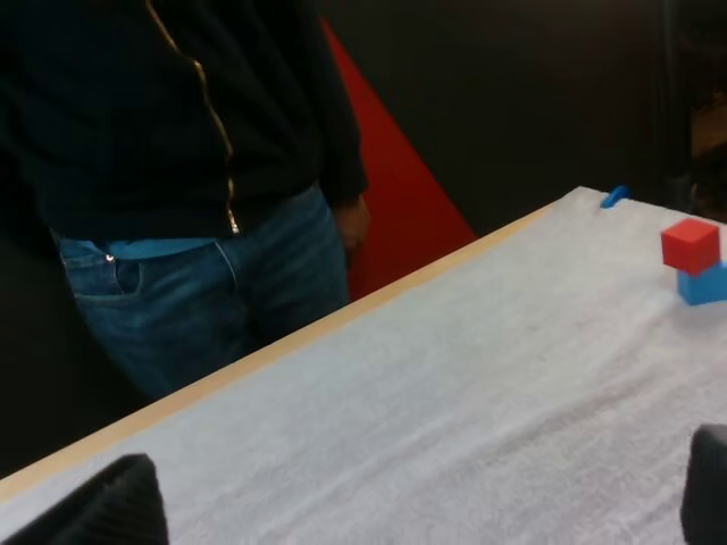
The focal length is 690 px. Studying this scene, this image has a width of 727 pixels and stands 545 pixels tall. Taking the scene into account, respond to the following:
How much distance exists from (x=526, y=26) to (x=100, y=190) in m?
0.765

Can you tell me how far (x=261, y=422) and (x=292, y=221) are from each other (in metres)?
0.292

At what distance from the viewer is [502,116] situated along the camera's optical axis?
1191mm

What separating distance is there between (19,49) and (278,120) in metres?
0.261

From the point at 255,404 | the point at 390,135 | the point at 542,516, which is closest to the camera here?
the point at 542,516

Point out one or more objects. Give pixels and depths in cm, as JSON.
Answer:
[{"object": "red cube", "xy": [692, 243], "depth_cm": 58.9}]

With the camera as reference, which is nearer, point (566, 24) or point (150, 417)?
point (150, 417)

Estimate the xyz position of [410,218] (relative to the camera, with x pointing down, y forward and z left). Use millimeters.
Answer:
(-111, 1168, -55)

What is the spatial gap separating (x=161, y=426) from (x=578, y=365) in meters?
0.402

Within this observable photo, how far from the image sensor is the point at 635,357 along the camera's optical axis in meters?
0.586

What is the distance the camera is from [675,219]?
29.32 inches

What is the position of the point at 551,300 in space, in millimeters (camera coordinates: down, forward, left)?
(16, 682, -171)

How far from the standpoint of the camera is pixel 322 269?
2.997ft

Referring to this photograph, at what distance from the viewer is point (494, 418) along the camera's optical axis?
0.561 meters

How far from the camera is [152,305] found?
78.5cm

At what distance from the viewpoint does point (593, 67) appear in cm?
124.5

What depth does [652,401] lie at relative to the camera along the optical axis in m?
0.539

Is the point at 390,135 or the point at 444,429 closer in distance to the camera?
the point at 444,429
